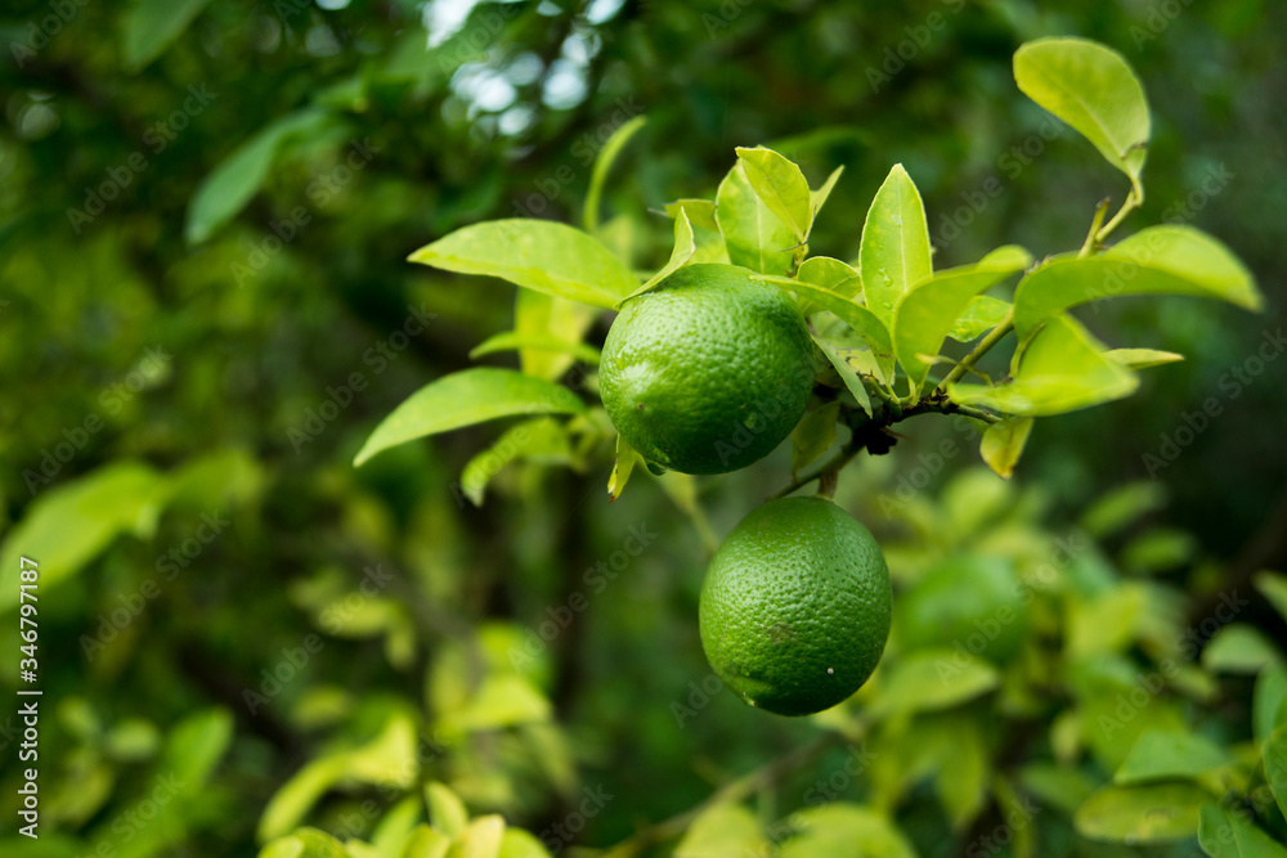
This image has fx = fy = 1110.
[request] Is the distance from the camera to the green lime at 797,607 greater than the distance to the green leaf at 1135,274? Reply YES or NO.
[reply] YES
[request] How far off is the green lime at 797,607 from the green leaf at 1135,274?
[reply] ~10.9 centimeters
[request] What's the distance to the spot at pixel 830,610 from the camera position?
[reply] ~27.6 centimeters
